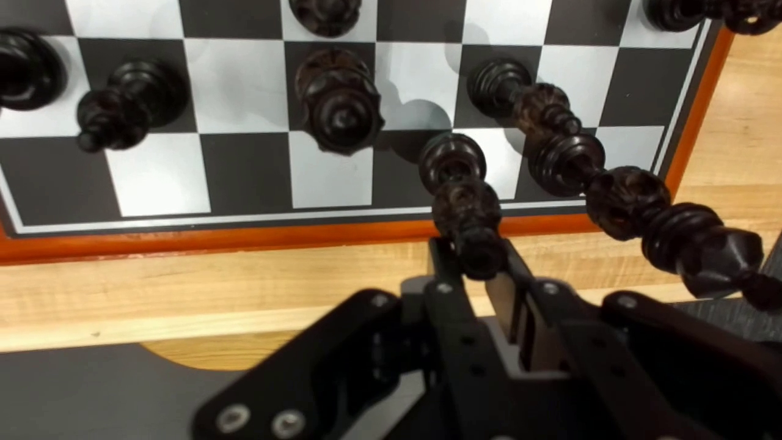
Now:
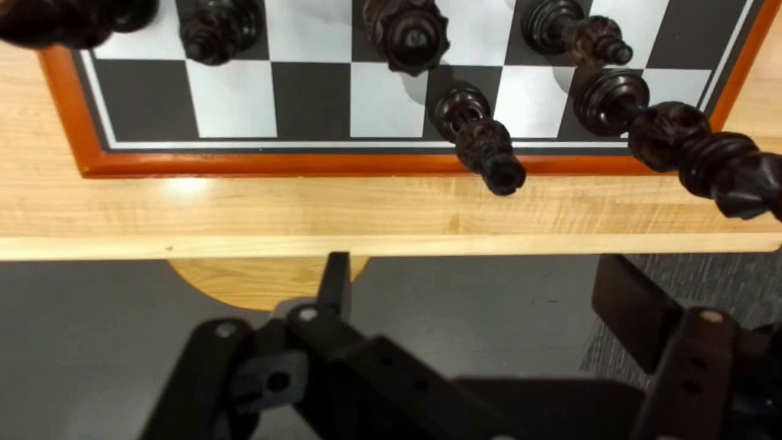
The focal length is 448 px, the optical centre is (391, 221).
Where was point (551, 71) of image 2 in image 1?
[503, 132]
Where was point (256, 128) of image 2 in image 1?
[186, 203]
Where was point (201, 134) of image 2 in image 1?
[124, 213]
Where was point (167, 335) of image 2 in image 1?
[127, 396]
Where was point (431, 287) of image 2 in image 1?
hidden
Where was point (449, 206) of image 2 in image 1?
[408, 271]
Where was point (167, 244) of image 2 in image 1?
[92, 329]
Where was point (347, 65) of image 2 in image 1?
[284, 134]
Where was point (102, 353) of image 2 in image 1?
[55, 420]
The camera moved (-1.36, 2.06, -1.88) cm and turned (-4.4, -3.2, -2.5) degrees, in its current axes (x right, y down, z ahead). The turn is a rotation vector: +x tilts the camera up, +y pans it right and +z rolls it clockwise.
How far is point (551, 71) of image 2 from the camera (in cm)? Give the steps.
Match in image 1: (503, 132)
Lens distortion: small
Corrected for the turn = (503, 132) rotated by (4.4, 3.2, 2.5) degrees = (537, 100)
Disparity in y = 100 − 71 = 29 px
Pixels from centre = 100 − 221 = -121 px
Depth = (focal length × move down − pixels from centre × move ahead) ÷ disparity = (448 × 2.06 − (-121) × (-1.88)) ÷ 29 = (922.88 − 227.48) ÷ 29 = 695.4 ÷ 29 = 24.0 cm
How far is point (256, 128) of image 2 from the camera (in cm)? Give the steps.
Match in image 1: (186, 203)
Lens distortion: small
Corrected for the turn = (186, 203) rotated by (4.4, 3.2, 2.5) degrees = (216, 161)
Disparity in x = 216 − 256 = -40 px
Pixels from centre = 216 − 391 = -175 px
Depth = (focal length × move right − pixels from centre × move ahead) ÷ disparity = (448 × (-1.36) − (-175) × (-1.88)) ÷ (-40) = (-609.28 − 329) ÷ (-40) = -938.28 ÷ (-40) = 23.5 cm
